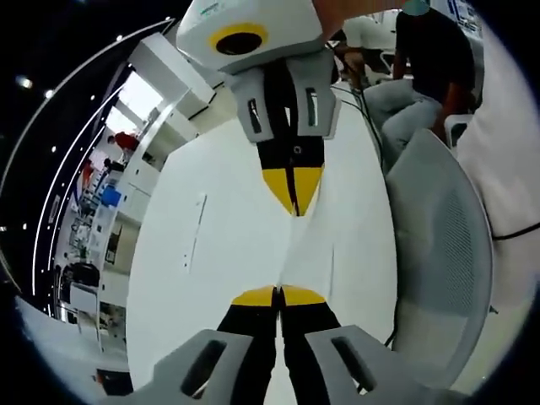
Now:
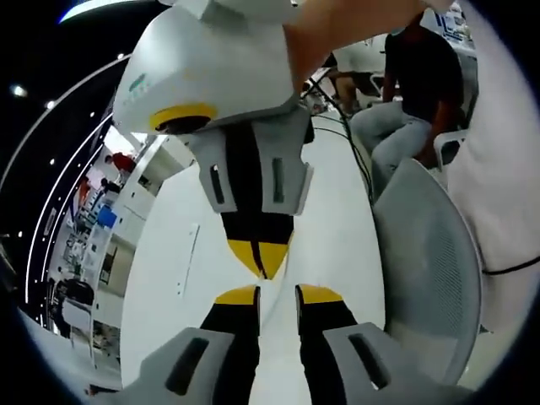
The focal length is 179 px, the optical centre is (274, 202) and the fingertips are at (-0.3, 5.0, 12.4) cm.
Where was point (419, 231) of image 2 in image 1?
[432, 200]
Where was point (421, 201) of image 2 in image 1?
[435, 170]
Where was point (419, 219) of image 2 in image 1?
[433, 189]
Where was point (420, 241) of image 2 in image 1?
[433, 211]
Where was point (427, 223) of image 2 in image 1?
[441, 193]
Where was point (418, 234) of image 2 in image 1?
[431, 204]
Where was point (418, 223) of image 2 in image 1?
[431, 193]
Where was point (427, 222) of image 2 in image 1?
[441, 192]
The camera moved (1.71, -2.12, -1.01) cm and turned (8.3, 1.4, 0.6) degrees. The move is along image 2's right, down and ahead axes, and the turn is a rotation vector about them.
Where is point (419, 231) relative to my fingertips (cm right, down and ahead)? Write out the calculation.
In image 1: (432, 200)
Lens distortion: too large to triangulate
Depth: about 22.5 cm
Right of the camera: about 24.6 cm
Down from the camera: about 4.9 cm
Offset = (right, down, depth) - fingertips = (24.6, 4.9, 22.5) - (-0.3, 5.0, 12.4) = (24.9, -0.1, 10.1) cm
Between the fingers? no
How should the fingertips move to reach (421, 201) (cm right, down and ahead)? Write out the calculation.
In image 1: (435, 170)
Lens distortion: too large to triangulate
Depth: about 22.1 cm
Right of the camera: about 24.3 cm
Down from the camera: about -0.3 cm
Offset = (right, down, depth) - fingertips = (24.3, -0.3, 22.1) - (-0.3, 5.0, 12.4) = (24.6, -5.3, 9.7) cm
Between the fingers? no
